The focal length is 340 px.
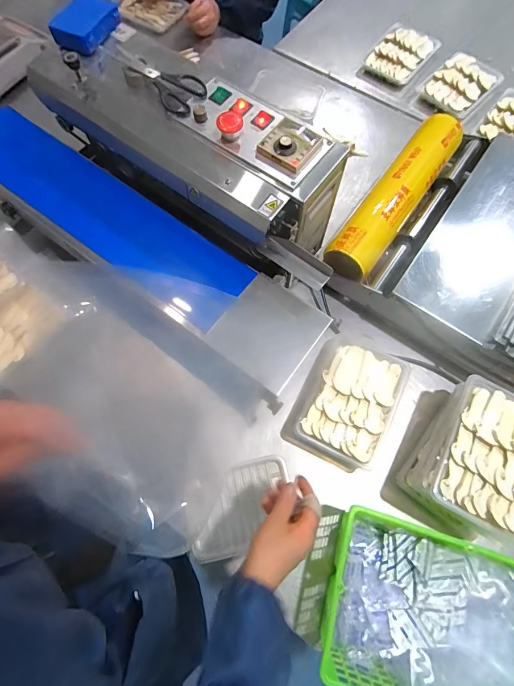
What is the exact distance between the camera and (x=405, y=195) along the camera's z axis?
2.228 ft

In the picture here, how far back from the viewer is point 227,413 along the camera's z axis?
665 mm

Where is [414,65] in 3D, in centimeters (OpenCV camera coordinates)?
(45.9, -80.7, 100.2)

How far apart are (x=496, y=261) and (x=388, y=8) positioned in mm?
1241

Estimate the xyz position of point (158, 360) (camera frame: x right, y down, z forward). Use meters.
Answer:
(-0.202, 0.036, 0.710)

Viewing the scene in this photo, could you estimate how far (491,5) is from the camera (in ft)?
4.188

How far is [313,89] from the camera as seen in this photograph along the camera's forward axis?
3.138ft

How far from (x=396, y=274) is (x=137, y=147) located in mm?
492

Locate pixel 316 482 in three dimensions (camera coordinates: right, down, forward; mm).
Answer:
(112, 262, 646)

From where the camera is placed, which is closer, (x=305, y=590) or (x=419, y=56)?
(x=305, y=590)

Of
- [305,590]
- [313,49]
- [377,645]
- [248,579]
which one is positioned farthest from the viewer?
[313,49]

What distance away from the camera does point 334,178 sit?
54.9cm

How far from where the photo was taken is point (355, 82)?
3.266 ft

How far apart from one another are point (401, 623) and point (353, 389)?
34.0 centimetres

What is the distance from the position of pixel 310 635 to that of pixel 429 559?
0.215 m

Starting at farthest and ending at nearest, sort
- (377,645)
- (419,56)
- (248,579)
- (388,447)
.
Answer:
1. (419,56)
2. (388,447)
3. (377,645)
4. (248,579)

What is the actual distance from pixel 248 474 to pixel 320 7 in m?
1.507

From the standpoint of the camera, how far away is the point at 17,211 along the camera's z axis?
0.656 m

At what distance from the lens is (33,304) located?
66.4cm

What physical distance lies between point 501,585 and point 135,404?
2.225ft

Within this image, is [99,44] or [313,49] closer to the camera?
[99,44]

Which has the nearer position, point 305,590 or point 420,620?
point 420,620

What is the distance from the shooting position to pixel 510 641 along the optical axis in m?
0.492
